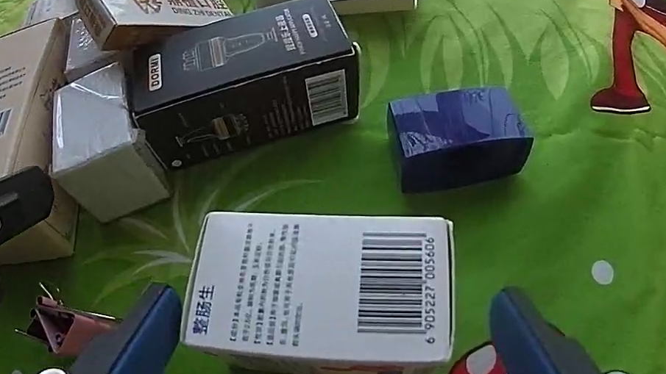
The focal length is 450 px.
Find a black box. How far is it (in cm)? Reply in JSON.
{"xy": [249, 79], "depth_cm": 15.3}
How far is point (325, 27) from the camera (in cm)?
16.3
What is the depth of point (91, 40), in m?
0.173
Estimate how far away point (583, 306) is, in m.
0.138
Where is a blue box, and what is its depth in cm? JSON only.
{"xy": [459, 138], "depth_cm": 15.1}
